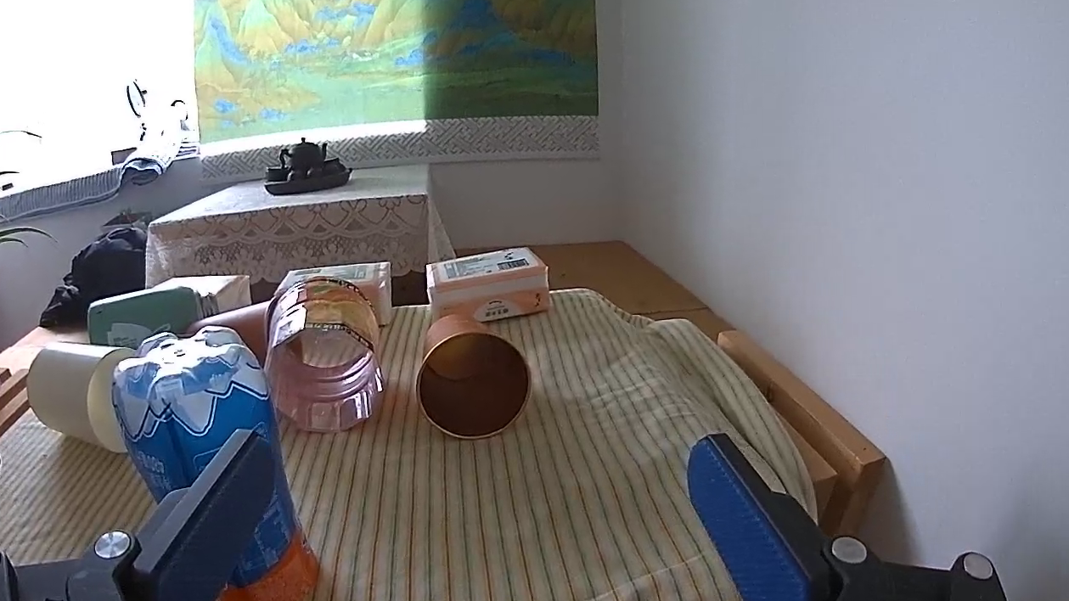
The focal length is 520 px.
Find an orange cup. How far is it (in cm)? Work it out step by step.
Location: (474, 387)
Opposite edges: (438, 427), (497, 334)
Size in pixels = sqrt((497 - 438)**2 + (427 - 334)**2) = 110 px
Actual size ~ 7.0 cm
Distance from the camera = focal length * actual size / size in pixels = 520 * 7.0 / 110 = 33.1 cm
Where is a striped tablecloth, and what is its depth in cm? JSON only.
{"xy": [520, 547], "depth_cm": 23.4}
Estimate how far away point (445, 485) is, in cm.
28.2
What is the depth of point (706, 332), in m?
1.16
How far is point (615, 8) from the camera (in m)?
1.64
